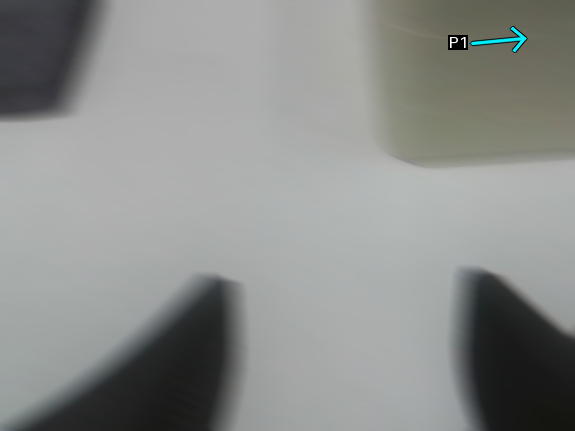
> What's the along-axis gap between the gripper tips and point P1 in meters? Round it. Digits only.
0.30
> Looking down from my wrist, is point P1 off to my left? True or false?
False
